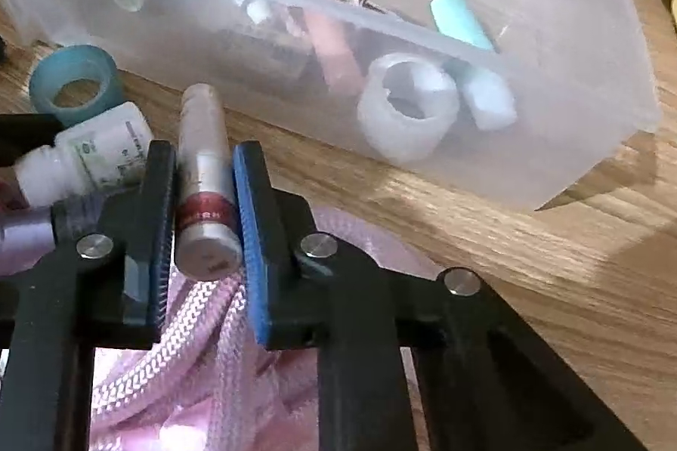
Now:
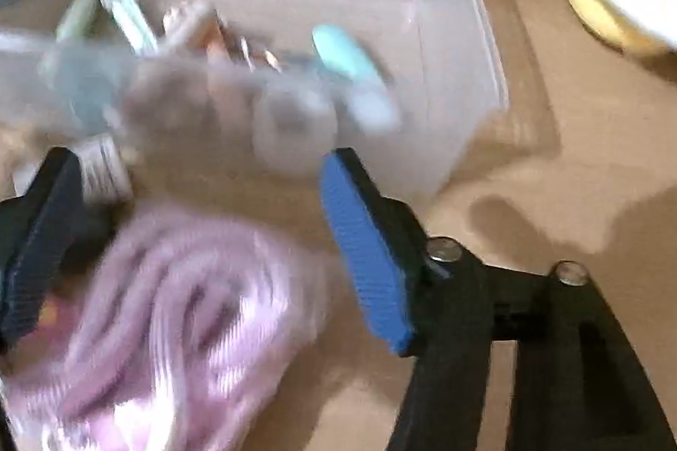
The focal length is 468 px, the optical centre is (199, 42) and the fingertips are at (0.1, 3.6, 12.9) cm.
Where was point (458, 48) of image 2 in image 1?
[586, 50]
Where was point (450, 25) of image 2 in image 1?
[580, 22]
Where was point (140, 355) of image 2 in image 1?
[197, 374]
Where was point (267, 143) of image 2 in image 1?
[373, 117]
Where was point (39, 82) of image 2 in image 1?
[112, 7]
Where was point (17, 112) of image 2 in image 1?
[78, 36]
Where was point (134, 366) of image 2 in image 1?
[187, 385]
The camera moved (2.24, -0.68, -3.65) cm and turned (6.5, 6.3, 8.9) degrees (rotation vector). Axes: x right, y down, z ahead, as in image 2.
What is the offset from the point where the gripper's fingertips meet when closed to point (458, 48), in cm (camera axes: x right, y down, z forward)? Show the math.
In image 1: (586, 50)
Lens distortion: too large to triangulate
Depth ≈ 19.2 cm
Right of the camera ≈ 11.9 cm
Down from the camera ≈ 0.3 cm
Offset = (right, down, depth) − fingertips = (11.9, 0.3, 19.2) − (0.1, 3.6, 12.9) = (11.8, -3.3, 6.3) cm
Between the fingers? no
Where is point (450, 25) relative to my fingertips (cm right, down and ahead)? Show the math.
In image 1: (580, 22)
Lens distortion: too large to triangulate
Depth ≈ 21.0 cm
Right of the camera ≈ 12.6 cm
Down from the camera ≈ -0.9 cm
Offset = (right, down, depth) − fingertips = (12.6, -0.9, 21.0) − (0.1, 3.6, 12.9) = (12.5, -4.5, 8.1) cm
Between the fingers? no
